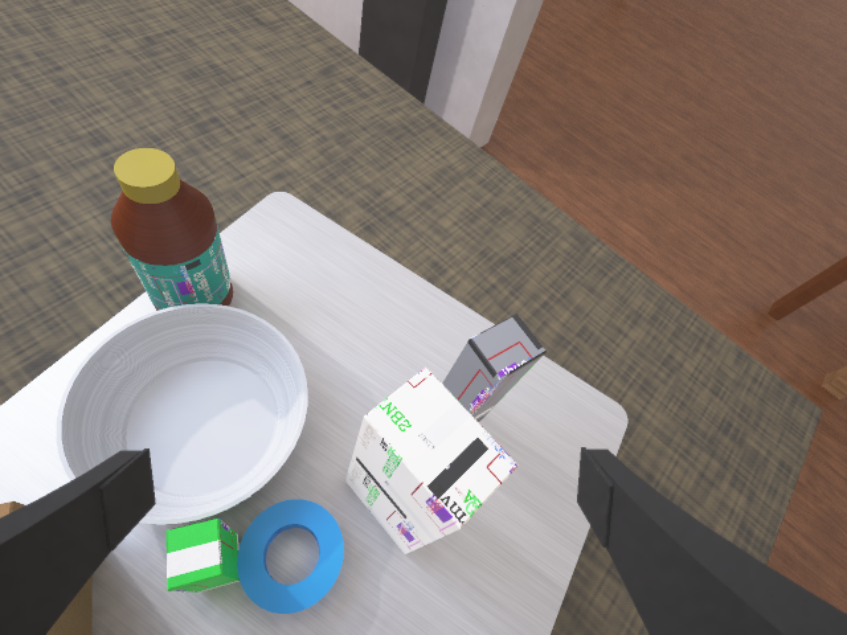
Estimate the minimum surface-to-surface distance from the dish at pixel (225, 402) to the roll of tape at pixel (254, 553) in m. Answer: 0.015 m
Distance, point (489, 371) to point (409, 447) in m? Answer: 0.065 m
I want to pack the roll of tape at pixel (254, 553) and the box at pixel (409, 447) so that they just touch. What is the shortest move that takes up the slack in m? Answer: 0.022 m
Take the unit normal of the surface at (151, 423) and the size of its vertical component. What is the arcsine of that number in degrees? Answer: 90°
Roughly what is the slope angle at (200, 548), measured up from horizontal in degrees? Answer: 0°
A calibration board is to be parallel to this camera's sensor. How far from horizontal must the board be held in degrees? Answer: 32°
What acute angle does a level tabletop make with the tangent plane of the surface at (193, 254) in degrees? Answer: 90°
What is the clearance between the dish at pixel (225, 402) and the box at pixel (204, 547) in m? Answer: 0.006 m
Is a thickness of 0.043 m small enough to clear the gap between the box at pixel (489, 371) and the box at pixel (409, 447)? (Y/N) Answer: N
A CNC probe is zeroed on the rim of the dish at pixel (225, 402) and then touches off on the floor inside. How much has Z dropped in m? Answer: 0.042 m
